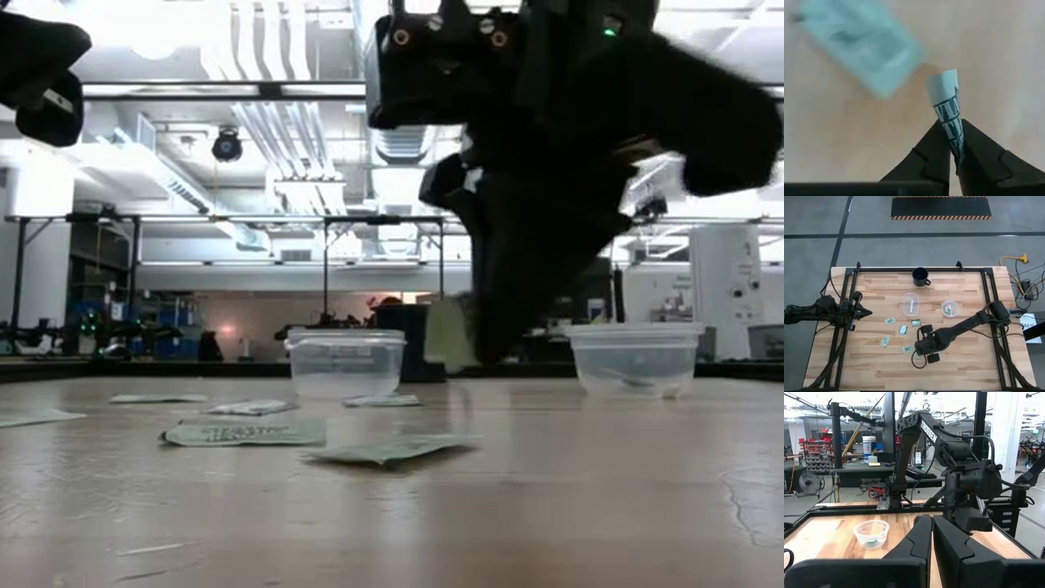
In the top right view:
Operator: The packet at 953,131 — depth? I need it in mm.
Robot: Roughly 89 millimetres.
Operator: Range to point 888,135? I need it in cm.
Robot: Approximately 14.1 centimetres.
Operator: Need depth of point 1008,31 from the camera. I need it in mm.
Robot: Somewhere near 141 millimetres.
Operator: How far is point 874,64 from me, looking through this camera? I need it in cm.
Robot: Roughly 13.6 centimetres.
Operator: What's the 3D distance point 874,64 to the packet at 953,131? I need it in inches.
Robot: 2.6 inches or so.
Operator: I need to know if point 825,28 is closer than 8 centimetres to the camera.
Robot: no
